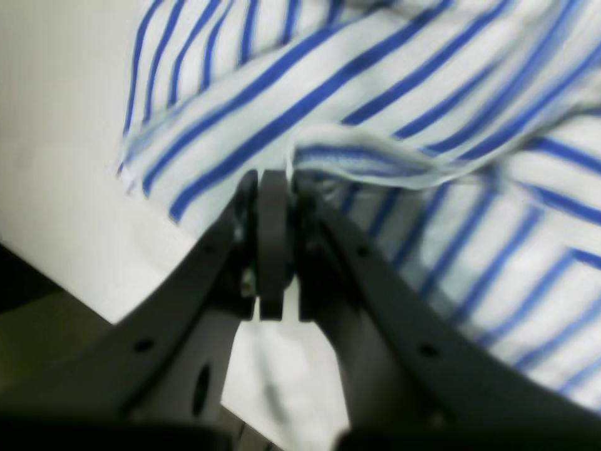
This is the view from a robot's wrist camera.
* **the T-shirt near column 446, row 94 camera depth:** 14.2 centimetres
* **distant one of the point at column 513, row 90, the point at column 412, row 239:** the point at column 412, row 239
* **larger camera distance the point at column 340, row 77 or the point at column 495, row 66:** the point at column 340, row 77
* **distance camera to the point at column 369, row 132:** 15.3 centimetres
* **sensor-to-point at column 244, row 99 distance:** 17.3 centimetres
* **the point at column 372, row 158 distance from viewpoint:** 15.3 centimetres
